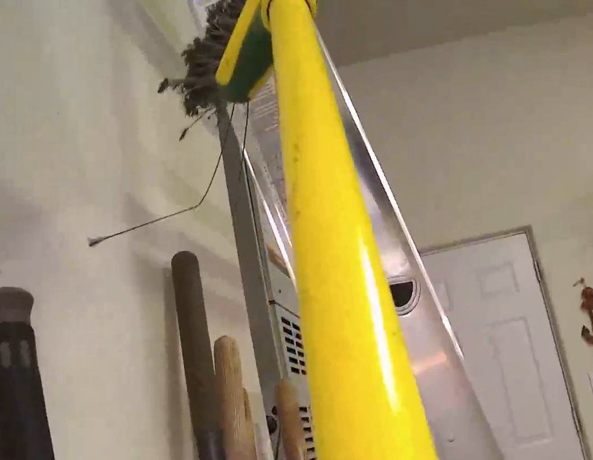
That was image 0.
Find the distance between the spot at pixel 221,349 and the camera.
approx. 2.3 feet

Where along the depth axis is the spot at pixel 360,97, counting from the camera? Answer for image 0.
approx. 11.1 feet

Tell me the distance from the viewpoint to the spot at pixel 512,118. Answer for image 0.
approx. 10.2 feet

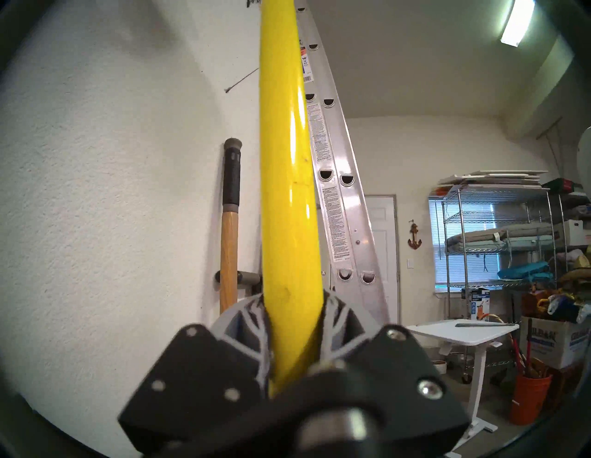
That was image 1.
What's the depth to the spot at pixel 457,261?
approx. 8.6 feet

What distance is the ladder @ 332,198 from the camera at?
approx. 2.2 feet

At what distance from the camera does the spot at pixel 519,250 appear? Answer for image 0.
approx. 9.4 feet

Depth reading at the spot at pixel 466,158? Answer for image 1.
approx. 9.3 feet

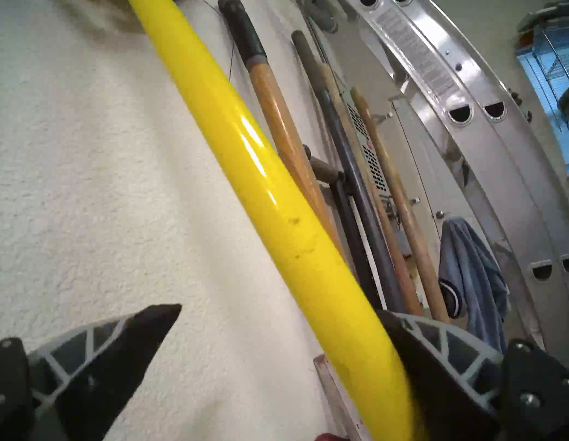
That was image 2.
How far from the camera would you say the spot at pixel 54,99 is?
approx. 0.5 feet

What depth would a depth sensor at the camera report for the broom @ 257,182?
approx. 0.3 feet

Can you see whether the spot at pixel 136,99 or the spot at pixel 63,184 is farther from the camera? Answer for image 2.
the spot at pixel 136,99

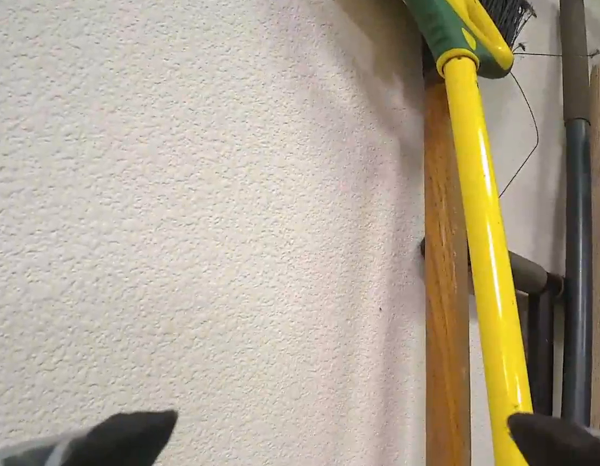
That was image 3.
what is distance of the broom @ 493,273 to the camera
approx. 1.0 feet

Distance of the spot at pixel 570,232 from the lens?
approx. 1.9 feet

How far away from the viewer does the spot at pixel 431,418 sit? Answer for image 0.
approx. 1.6 feet

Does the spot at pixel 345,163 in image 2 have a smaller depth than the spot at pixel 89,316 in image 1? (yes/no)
no

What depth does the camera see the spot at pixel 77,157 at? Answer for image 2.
approx. 0.5 feet

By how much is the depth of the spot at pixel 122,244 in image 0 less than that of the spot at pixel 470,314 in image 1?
4.5 feet

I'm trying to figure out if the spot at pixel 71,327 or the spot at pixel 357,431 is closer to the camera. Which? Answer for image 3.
the spot at pixel 71,327

